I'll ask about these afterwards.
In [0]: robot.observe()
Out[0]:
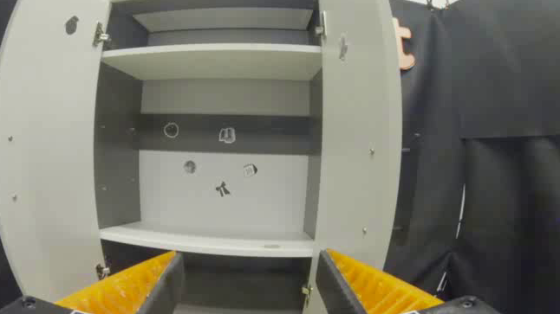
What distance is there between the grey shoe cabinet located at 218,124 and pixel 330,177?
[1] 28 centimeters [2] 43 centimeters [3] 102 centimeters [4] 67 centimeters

2

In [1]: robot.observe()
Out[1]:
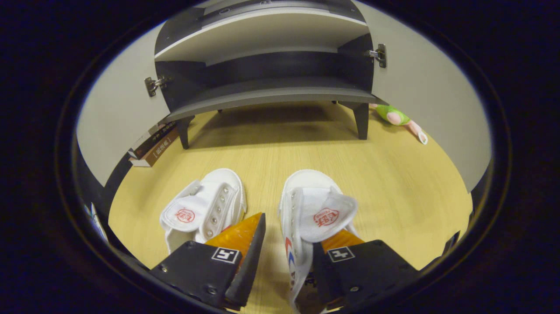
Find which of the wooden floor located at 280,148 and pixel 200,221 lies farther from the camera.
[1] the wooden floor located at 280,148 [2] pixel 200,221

1

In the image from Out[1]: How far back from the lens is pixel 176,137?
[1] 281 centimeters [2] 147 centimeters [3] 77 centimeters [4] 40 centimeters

4

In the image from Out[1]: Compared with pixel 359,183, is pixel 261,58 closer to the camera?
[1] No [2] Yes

1

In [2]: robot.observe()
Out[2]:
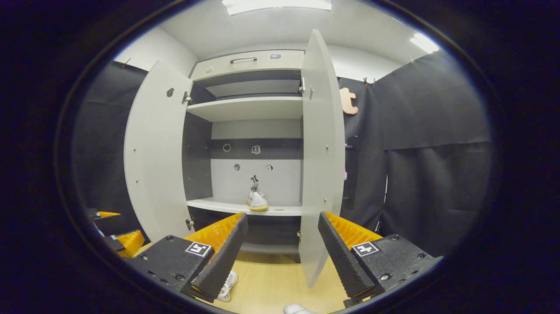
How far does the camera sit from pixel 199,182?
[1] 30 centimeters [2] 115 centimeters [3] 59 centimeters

3

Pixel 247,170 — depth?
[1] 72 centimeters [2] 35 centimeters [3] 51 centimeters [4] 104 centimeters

1

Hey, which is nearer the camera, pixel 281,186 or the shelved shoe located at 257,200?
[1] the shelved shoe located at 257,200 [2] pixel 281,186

1

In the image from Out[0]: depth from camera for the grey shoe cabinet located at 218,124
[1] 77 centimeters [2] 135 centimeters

1

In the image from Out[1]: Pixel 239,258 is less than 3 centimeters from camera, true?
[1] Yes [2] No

2

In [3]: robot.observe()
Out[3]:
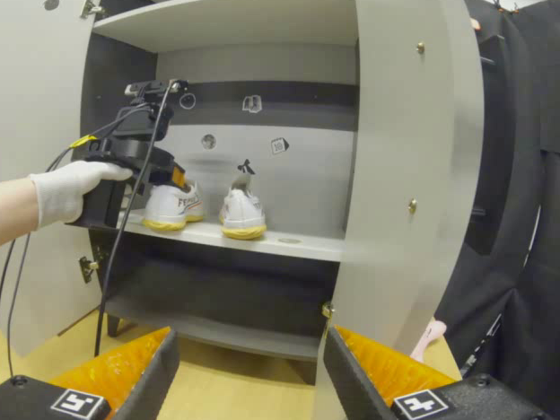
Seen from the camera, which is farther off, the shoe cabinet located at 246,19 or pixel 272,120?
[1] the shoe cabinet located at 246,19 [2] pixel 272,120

2

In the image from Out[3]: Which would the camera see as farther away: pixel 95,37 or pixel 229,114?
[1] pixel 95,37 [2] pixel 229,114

2

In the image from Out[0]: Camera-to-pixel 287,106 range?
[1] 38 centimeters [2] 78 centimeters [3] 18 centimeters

2

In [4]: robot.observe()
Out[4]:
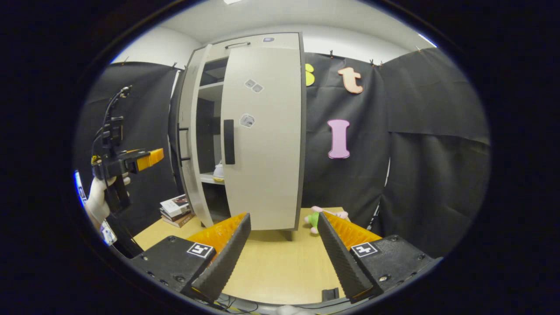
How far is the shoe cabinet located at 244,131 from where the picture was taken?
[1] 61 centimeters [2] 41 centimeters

2

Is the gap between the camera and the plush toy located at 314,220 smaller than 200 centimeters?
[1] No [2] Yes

2

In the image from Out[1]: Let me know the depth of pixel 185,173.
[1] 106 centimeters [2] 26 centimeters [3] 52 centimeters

2

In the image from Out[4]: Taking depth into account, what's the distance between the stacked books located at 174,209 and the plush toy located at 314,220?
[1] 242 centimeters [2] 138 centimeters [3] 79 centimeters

3

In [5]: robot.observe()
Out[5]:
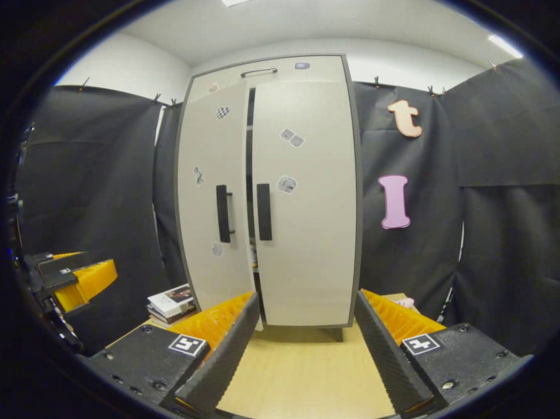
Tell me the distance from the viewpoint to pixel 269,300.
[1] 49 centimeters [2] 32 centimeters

1

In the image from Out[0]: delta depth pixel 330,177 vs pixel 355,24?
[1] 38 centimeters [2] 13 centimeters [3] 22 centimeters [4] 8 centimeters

2

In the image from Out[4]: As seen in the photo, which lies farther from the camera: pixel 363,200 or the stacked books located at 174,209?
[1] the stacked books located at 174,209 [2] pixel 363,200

2

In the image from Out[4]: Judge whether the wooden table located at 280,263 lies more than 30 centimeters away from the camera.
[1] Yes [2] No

1

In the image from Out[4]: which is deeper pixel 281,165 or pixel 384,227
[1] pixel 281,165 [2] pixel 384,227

2

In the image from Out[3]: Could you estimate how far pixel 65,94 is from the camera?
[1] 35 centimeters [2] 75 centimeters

1

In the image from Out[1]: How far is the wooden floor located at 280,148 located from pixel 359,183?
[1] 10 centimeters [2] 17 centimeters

2

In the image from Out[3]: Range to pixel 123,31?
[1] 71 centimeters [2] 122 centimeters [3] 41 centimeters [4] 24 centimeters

3

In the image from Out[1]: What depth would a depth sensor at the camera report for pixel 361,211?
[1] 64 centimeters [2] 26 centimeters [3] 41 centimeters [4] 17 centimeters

4

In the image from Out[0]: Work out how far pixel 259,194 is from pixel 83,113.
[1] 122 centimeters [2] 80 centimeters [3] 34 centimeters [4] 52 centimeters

4

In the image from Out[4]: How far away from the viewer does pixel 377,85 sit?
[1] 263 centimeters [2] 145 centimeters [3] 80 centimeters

3

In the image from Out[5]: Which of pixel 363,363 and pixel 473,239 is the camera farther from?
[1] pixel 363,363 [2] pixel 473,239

2

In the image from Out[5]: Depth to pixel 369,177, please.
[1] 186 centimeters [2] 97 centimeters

2

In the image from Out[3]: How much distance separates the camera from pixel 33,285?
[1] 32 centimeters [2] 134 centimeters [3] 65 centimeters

1

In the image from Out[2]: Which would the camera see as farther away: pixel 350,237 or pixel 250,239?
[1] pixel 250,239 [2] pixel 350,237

1

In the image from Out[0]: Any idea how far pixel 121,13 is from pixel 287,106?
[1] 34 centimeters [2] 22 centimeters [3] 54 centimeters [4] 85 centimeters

3

